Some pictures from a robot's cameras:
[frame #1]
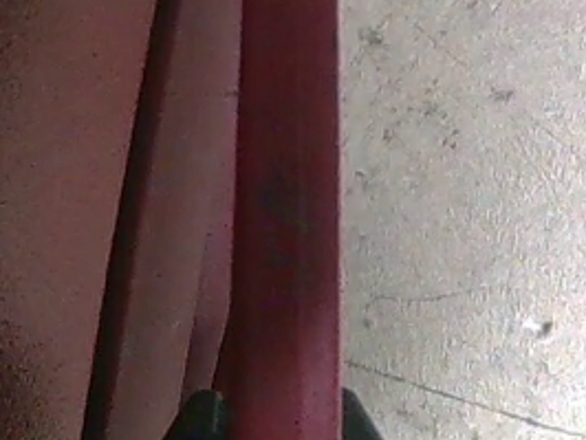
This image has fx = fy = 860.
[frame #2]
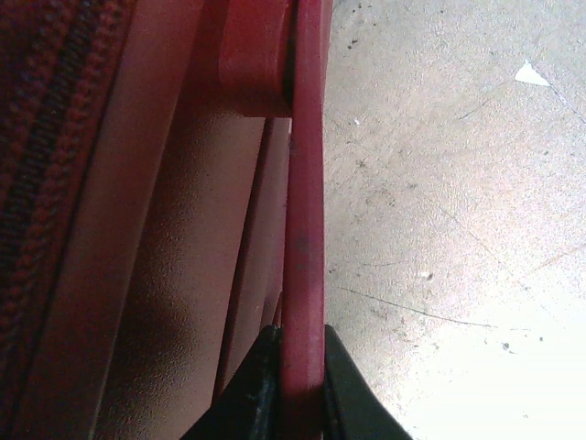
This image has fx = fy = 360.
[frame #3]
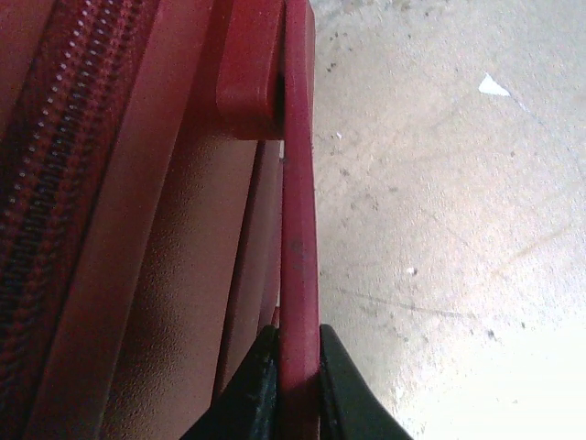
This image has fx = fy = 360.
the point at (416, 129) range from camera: 6.8 in
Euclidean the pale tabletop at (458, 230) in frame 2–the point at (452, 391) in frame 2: 2.5 in
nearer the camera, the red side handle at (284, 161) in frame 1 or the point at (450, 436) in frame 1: The red side handle at (284, 161) in frame 1
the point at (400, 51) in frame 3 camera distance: 7.3 in
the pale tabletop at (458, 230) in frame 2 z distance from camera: 5.9 in
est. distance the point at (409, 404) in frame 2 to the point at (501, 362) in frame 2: 1.5 in
